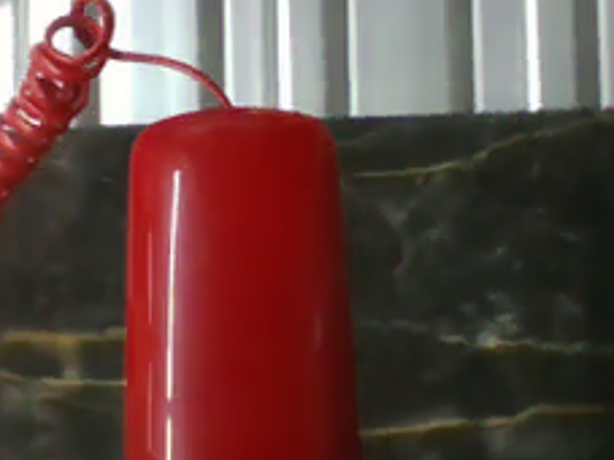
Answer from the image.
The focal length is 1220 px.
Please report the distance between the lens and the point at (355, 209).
0.392 m
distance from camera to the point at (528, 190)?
0.393 m
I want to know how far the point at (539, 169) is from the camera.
0.393 m
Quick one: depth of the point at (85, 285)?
0.390 m
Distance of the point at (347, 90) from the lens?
0.394 m
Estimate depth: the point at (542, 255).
0.392 m
